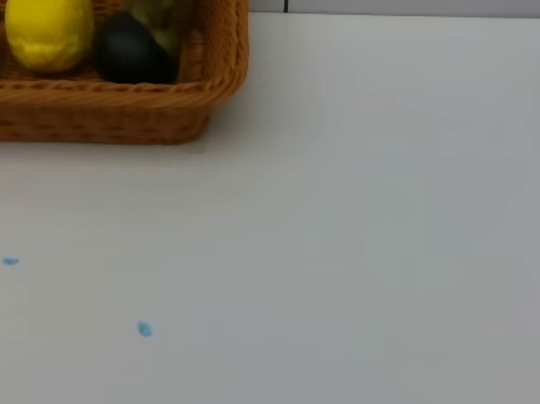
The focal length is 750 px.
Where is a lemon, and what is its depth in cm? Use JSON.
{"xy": [48, 8], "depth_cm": 53.8}
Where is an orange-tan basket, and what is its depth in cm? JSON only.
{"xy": [14, 104], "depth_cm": 48.4}
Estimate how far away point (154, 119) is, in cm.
51.4
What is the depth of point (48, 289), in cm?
45.7
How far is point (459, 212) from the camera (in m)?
0.510
